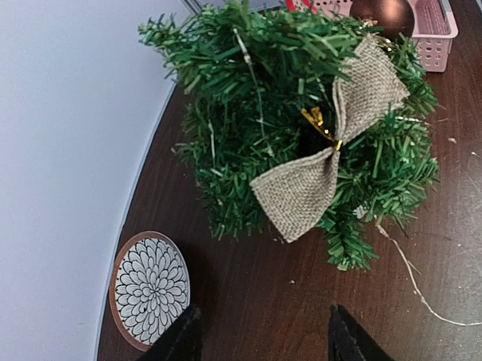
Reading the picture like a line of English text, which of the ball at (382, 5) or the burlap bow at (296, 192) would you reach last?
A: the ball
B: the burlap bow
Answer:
A
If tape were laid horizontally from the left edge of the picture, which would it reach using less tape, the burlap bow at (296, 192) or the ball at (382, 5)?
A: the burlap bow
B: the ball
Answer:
A
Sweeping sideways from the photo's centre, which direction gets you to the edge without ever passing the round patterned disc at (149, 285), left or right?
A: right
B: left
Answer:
A
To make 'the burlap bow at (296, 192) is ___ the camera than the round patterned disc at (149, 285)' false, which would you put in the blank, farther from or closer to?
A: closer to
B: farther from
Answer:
B
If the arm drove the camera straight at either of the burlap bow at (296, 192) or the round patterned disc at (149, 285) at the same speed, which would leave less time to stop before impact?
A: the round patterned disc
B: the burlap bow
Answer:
B
